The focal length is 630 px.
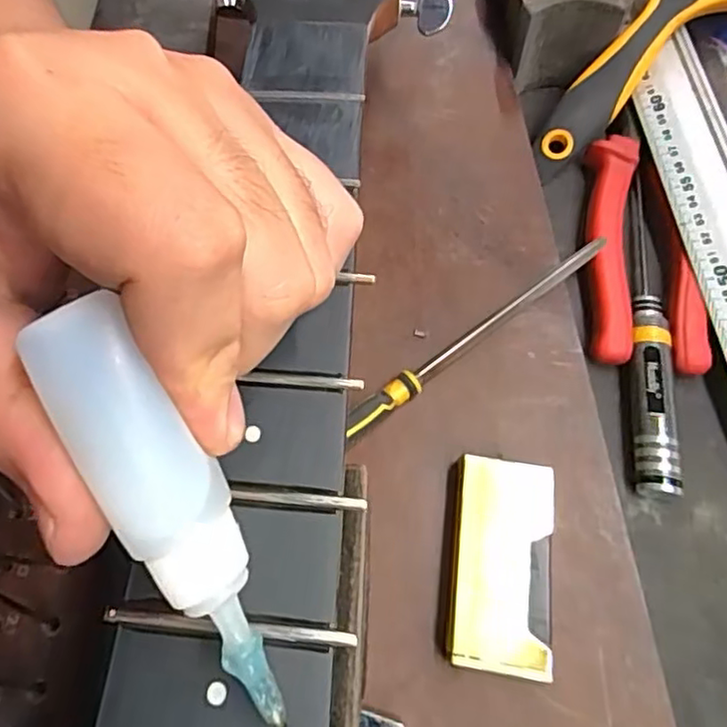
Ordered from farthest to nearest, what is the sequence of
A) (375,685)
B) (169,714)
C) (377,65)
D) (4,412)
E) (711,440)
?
(377,65) > (711,440) > (375,685) > (169,714) > (4,412)

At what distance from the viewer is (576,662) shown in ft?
0.813

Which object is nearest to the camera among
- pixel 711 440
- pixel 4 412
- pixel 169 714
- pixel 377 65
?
pixel 4 412

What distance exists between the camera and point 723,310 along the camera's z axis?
0.297 meters

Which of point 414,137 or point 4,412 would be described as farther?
point 414,137

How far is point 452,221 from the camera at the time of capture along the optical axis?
1.008 ft

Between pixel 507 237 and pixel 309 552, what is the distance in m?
0.199

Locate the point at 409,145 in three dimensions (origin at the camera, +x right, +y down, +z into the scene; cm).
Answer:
(2.5, -12.1, 32.7)

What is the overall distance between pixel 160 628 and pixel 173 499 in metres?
0.045

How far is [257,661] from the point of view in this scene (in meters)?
0.134

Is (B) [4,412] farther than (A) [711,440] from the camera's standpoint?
No

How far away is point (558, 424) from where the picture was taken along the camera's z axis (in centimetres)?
27.3

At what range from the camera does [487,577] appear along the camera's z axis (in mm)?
246

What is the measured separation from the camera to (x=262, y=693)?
135mm

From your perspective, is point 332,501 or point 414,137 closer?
point 332,501

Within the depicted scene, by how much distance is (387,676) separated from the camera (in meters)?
0.248

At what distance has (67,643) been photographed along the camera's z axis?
10.01 inches

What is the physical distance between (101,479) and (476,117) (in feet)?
0.933

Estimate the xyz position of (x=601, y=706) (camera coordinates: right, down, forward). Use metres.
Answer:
(0.078, 0.109, 0.245)

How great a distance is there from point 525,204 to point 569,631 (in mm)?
181

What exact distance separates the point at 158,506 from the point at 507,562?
0.523 feet

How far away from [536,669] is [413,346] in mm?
122

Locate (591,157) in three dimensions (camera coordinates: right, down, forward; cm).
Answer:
(12.2, -11.3, 33.1)
